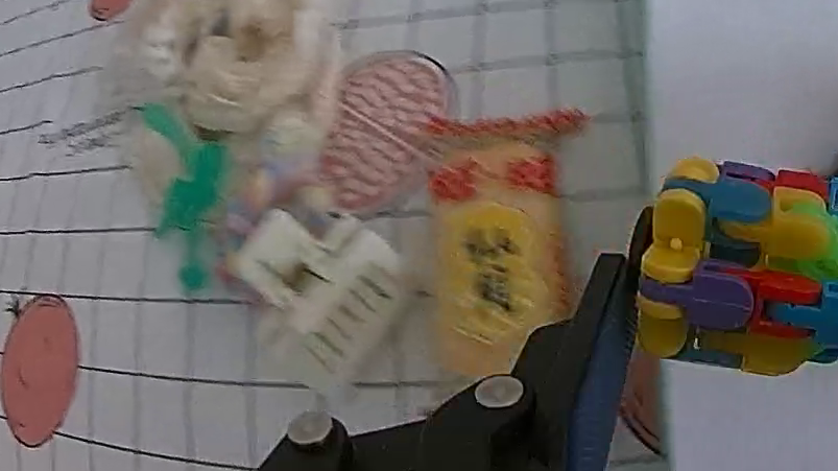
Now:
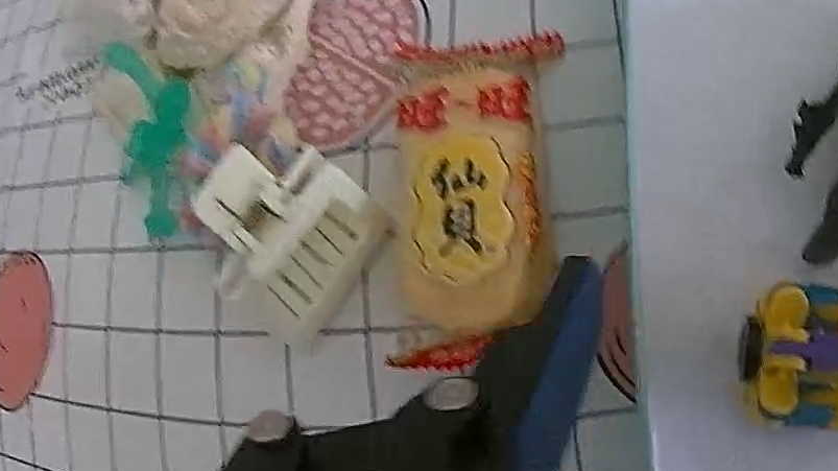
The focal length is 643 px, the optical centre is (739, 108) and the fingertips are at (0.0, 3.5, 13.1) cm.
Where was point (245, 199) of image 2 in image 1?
[287, 260]
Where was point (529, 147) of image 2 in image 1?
[556, 218]
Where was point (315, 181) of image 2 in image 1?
[354, 245]
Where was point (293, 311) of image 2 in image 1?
[327, 365]
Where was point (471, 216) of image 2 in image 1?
[503, 281]
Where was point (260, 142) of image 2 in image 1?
[296, 206]
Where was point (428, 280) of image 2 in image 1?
[462, 339]
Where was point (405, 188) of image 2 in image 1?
[438, 253]
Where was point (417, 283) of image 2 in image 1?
[451, 342]
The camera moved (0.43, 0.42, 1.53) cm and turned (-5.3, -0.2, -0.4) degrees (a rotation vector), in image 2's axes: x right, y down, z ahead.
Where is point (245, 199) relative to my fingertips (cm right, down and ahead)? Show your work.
In image 1: (287, 260)
Lens distortion: too large to triangulate
Depth by eye ≈ 12.6 cm
Right of the camera ≈ -12.5 cm
Down from the camera ≈ 2.3 cm
Offset = (right, down, depth) - fingertips = (-12.5, 2.3, 12.6) - (0.0, 3.5, 13.1) = (-12.5, -1.2, -0.5) cm
If I closed now, would that point be between the fingertips? no
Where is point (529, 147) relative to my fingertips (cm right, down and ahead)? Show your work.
In image 1: (556, 218)
Lens distortion: small
With the camera's turn undone = (556, 218) rotated by (5.3, 0.2, 0.4) degrees = (560, 156)
Parallax in x = 560 - 529 = 31 px
Pixels from centre = 560 - 739 = -179 px
Depth = (focal length · move right - pixels from centre · move ahead) / parallax = (643 · 0.43 - (-179) · 1.53) / 31 = (276.49 - (-273.87)) / 31 = 550.36 / 31 = 17.8 cm
Right of the camera ≈ -6.0 cm
Down from the camera ≈ 1.1 cm
Offset = (right, down, depth) - fingertips = (-6.0, 1.1, 17.8) - (0.0, 3.5, 13.1) = (-6.0, -2.4, 4.7) cm
If I closed now, would that point be between the fingertips? no
